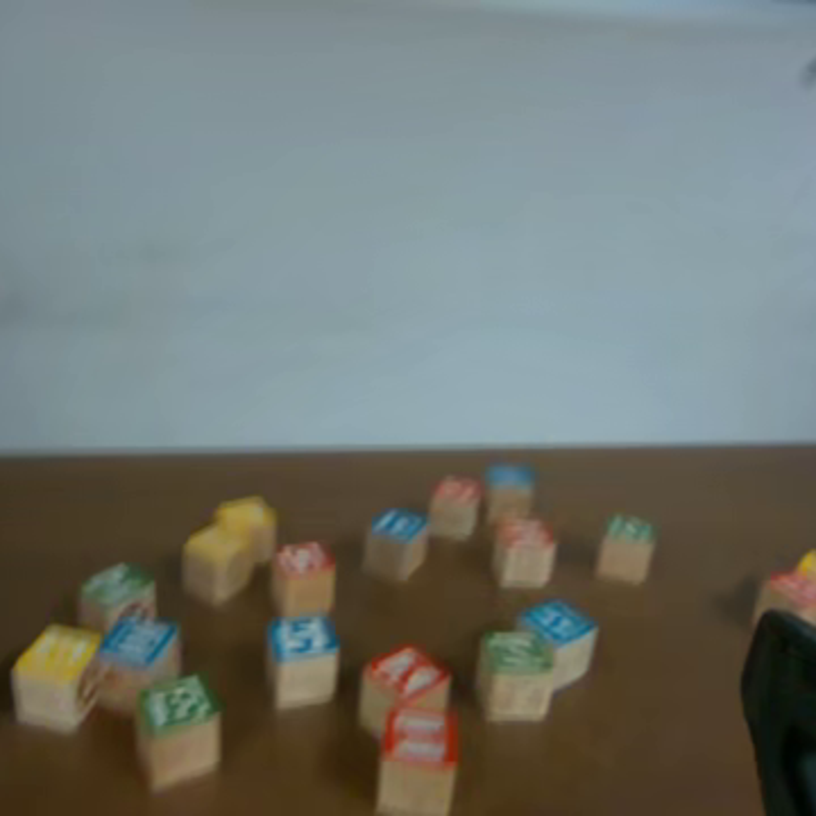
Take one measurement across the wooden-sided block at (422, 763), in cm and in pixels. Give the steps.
True size ≈ 3.1 cm
Edge pixels: (382, 760), (457, 766)
Apparent size = √((457 - 382)² + (766 - 760)²) = 75 px
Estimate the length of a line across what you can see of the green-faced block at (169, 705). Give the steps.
True size ≈ 3.3 cm
Edge pixels: (139, 714), (213, 693)
Apparent size = √((213 - 139)² + (714 - 693)²) = 77 px
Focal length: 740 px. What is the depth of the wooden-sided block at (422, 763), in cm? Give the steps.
Distance = focal length × true size / apparent size = 740 × 3.1 / 75 = 30.6 cm
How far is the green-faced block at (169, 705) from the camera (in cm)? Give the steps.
Distance = focal length × true size / apparent size = 740 × 3.3 / 77 = 31.7 cm
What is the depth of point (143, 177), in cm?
55.1
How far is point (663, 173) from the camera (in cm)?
60.4
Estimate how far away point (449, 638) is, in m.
0.426
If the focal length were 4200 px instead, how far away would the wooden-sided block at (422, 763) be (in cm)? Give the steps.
Distance = focal length × true size / apparent size = 4200 × 3.1 / 75 = 173.6 cm
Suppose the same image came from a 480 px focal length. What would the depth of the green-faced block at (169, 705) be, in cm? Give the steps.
Distance = focal length × true size / apparent size = 480 × 3.3 / 77 = 20.6 cm
